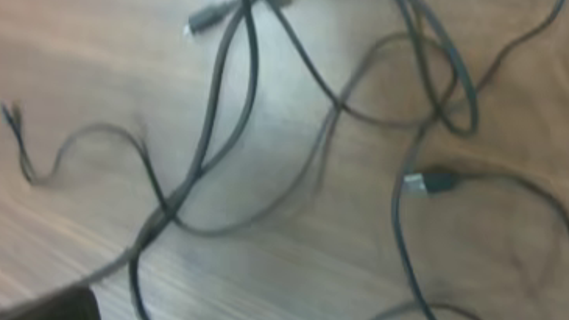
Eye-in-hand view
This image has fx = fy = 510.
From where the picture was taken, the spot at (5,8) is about 509 millimeters away.
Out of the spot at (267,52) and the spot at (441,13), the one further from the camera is the spot at (267,52).
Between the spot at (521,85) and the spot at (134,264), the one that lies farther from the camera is the spot at (134,264).
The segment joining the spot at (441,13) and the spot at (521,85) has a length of 67 millimeters.
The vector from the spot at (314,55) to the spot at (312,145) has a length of 63 millimeters.
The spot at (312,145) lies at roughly 347 millimeters from the camera.
